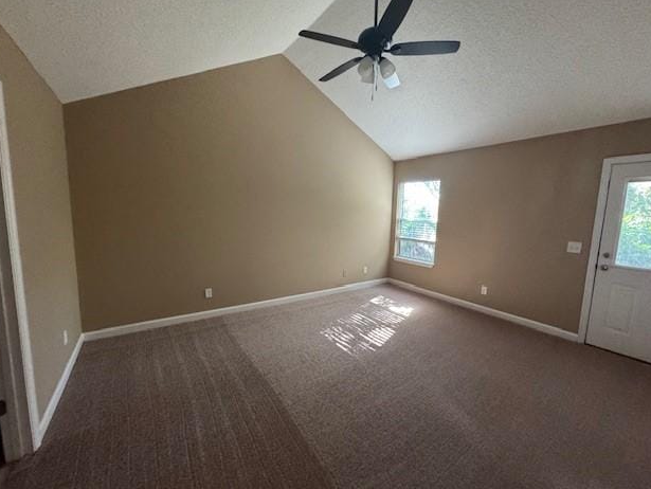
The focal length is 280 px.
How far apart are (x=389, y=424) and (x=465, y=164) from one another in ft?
12.4

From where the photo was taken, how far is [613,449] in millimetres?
1819

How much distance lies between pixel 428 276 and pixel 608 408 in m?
2.83

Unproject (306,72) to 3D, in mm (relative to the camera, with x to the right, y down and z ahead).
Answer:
(-269, -2413, 3990)

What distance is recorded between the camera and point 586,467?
168 centimetres

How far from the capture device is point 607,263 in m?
3.09

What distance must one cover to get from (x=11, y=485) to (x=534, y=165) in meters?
5.25

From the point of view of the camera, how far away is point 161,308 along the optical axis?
11.2ft

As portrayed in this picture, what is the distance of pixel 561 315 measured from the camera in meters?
3.43

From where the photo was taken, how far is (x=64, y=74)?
2270 millimetres

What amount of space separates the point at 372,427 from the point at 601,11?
3324 millimetres

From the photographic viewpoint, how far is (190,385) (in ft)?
7.74

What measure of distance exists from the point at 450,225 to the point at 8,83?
15.9 ft

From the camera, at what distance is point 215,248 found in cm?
367

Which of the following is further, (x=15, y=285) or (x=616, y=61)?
(x=616, y=61)

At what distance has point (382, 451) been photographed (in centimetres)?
175

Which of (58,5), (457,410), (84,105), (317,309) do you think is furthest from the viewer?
(317,309)

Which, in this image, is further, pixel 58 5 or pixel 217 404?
pixel 217 404

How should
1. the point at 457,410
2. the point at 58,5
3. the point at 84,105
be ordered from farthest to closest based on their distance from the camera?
1. the point at 84,105
2. the point at 457,410
3. the point at 58,5

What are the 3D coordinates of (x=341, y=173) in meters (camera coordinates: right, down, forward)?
(0.26, -1.17, 4.68)

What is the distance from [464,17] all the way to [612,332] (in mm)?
3502

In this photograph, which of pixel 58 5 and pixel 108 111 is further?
pixel 108 111

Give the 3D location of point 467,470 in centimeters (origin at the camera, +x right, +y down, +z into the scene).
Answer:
(81, 129, 164)
